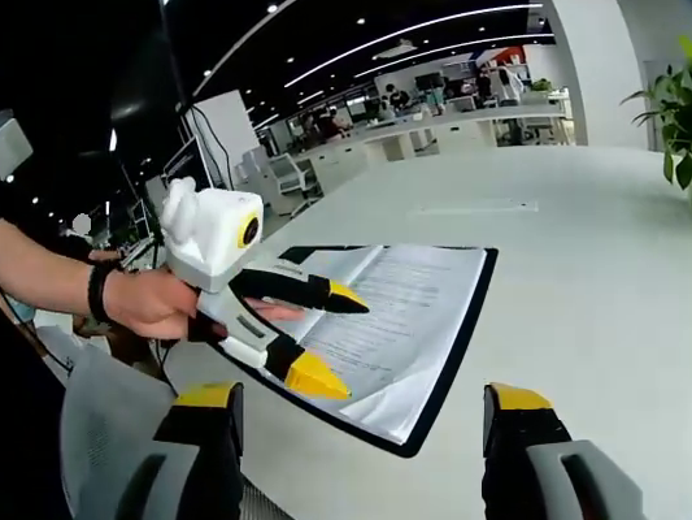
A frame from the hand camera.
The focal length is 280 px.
Does the camera see pixel (299, 77) from a shorter distance than pixel (391, 447)? True or false? Answer: False.
How far does pixel (580, 286) lie from the point of view of this shot in millimeters? Answer: 240 millimetres.
Which is at a greater distance from the camera, pixel (209, 209) or pixel (207, 351)? Answer: Pixel (207, 351).
Can you tell how far pixel (288, 369) is from the camera in millimeters? Answer: 179 millimetres.
